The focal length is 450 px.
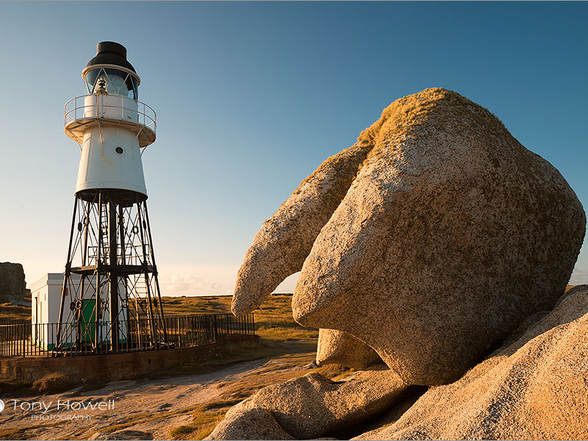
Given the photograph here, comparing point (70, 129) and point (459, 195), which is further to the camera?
point (70, 129)

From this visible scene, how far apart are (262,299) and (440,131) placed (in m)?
4.24

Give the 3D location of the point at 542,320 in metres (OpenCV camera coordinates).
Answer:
(3.63, 1.47, 6.52)

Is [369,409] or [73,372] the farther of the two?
[73,372]

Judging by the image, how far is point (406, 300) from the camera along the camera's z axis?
6898 millimetres

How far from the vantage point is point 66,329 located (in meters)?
18.0

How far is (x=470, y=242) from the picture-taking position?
23.8 feet

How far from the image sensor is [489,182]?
7206mm

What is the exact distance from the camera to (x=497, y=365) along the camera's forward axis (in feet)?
20.4

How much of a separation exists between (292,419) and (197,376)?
9.90 m

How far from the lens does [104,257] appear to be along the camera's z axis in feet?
60.8

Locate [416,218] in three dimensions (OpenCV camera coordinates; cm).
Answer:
(187, -3, 683)

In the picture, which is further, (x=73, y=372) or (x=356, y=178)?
(x=73, y=372)

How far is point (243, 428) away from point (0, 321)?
1316 inches

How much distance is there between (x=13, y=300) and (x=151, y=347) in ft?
107

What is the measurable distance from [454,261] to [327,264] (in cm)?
222

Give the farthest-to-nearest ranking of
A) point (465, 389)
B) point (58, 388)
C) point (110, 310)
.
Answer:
point (110, 310)
point (58, 388)
point (465, 389)

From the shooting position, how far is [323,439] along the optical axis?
276 inches

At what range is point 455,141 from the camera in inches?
282

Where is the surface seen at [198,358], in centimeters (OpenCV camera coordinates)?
(-402, 579, 1889)

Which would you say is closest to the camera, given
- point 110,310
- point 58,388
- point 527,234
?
point 527,234

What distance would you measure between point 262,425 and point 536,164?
6.67m

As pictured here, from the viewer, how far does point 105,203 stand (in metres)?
19.2
